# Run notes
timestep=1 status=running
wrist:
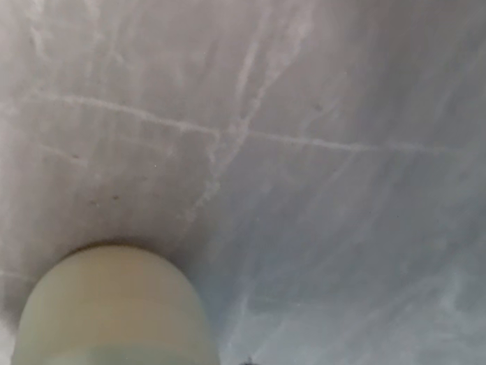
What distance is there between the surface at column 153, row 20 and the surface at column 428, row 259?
8.2 cm.
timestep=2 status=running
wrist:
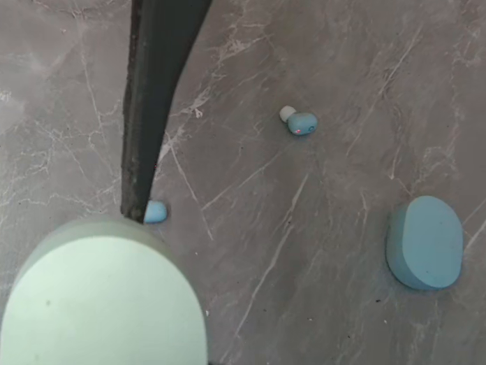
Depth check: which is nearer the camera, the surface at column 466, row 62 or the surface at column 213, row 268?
The surface at column 213, row 268.
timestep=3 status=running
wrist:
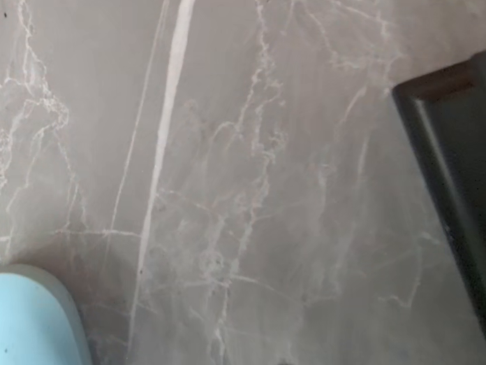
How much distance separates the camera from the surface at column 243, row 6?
16.0 cm.
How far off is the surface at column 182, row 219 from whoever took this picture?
15.5 cm.
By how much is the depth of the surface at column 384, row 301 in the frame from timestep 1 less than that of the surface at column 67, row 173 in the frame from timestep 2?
19.5 cm.
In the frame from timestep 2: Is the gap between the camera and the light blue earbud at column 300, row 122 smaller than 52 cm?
Yes.
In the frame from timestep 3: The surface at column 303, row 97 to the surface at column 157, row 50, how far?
5.0 cm.
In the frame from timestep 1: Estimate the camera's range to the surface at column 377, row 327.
13.3 cm.
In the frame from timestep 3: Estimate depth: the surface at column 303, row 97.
16.4 cm.
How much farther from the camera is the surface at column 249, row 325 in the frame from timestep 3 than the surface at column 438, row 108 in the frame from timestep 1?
6.2 cm.
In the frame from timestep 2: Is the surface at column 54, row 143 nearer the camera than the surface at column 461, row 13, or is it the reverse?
The surface at column 54, row 143.
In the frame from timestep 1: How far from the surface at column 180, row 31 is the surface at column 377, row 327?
9.0 cm.
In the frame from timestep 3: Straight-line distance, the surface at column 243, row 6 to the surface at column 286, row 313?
9.4 cm.
